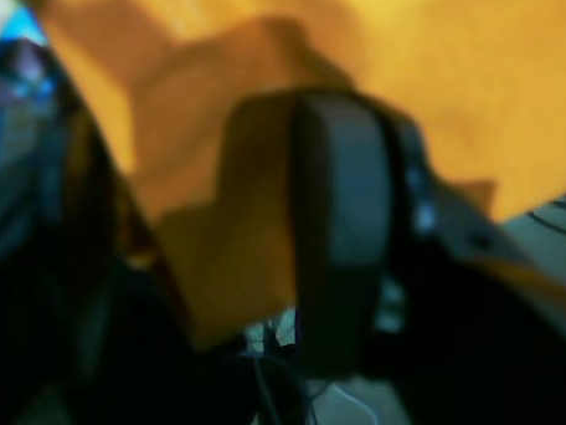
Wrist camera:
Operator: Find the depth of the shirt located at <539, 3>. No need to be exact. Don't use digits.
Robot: thirteen centimetres
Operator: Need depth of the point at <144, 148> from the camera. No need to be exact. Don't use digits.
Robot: ten centimetres
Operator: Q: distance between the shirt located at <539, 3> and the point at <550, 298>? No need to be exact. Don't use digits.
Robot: seven centimetres
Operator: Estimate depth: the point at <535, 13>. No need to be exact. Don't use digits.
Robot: thirteen centimetres
